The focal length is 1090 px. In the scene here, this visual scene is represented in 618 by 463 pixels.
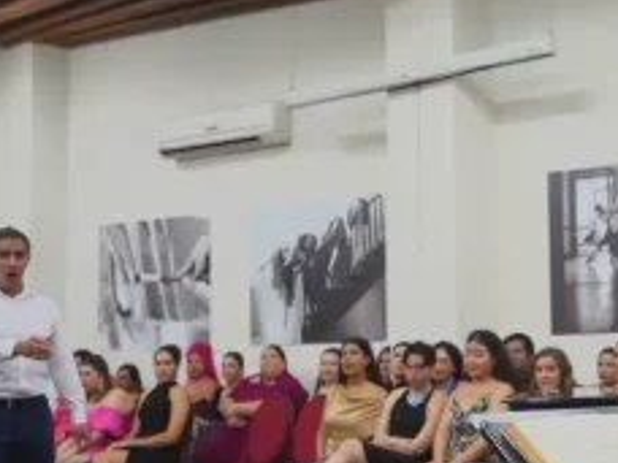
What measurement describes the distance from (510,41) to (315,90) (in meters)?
1.53

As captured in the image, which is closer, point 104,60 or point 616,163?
point 616,163

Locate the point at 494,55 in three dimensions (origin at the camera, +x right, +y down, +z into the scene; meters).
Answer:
(1.14, -1.09, 6.66)

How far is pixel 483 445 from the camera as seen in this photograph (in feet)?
16.8

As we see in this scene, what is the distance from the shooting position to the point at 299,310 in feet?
26.4

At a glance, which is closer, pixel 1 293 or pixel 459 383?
pixel 1 293

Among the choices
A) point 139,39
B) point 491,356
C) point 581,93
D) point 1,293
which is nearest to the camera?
point 1,293

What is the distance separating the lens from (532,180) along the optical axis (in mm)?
7008

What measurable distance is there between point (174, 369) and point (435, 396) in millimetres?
2700

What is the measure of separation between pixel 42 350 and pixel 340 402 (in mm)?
2451

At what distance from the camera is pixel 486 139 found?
7145mm

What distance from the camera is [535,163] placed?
700 centimetres

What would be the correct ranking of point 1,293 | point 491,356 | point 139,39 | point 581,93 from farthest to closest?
point 139,39
point 581,93
point 491,356
point 1,293

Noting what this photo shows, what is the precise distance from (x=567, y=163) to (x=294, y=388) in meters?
2.32

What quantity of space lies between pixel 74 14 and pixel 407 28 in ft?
9.34

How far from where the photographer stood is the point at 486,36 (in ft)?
23.8

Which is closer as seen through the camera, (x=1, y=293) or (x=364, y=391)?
(x=1, y=293)

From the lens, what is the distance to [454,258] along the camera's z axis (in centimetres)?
684

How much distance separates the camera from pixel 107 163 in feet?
31.3

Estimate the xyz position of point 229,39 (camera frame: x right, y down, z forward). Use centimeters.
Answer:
(-58, -148, 877)

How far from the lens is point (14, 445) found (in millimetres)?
4372

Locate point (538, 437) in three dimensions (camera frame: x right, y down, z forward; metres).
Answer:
(0.34, 0.31, 1.59)

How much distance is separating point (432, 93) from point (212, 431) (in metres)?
2.56
